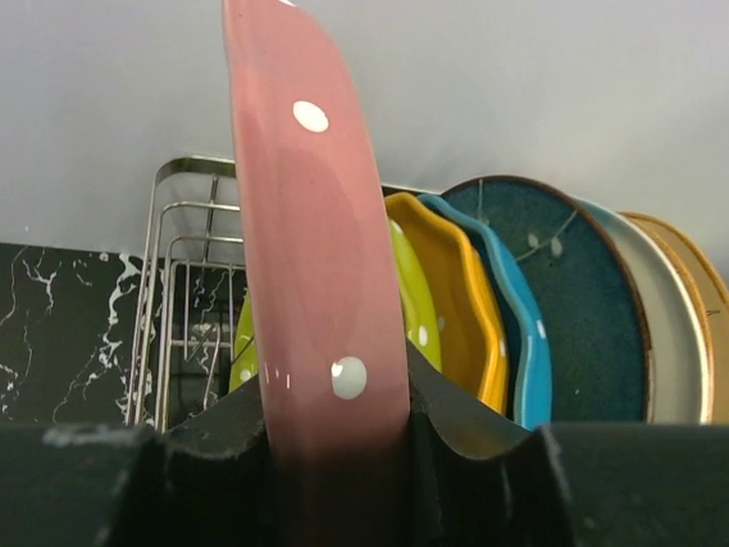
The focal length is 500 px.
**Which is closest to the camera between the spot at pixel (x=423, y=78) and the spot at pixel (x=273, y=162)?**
spot at pixel (x=273, y=162)

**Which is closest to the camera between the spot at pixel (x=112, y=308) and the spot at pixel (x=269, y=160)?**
spot at pixel (x=269, y=160)

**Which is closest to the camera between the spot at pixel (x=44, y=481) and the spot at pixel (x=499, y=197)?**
spot at pixel (x=44, y=481)

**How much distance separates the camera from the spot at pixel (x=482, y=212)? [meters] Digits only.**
0.280

